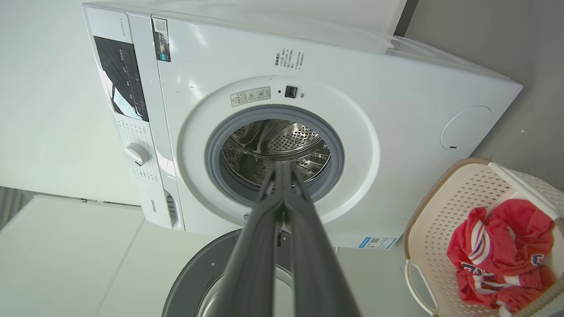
Prompt: does the camera sit more than 100 cm from the door at (x=198, y=273)
Response: No

Prompt: Is the surface at (x=70, y=237) nearer to the point the photo was taken from than the surface at (x=339, y=12)?
Response: No

Prompt: Check whether the distance from the camera to the surface at (x=329, y=166) is below 89 cm.
Response: Yes

Prompt: Please tell me whether the surface at (x=435, y=222) or the surface at (x=67, y=138) is farther from the camera.
Response: The surface at (x=67, y=138) is deeper.

Prompt: Give the depth of the surface at (x=254, y=48) relative to the camera.
Response: 36.8 cm, roughly.

Prompt: How far off is the surface at (x=94, y=138) from whoever took this picture?
Response: Roughly 114.5 cm from the viewpoint.

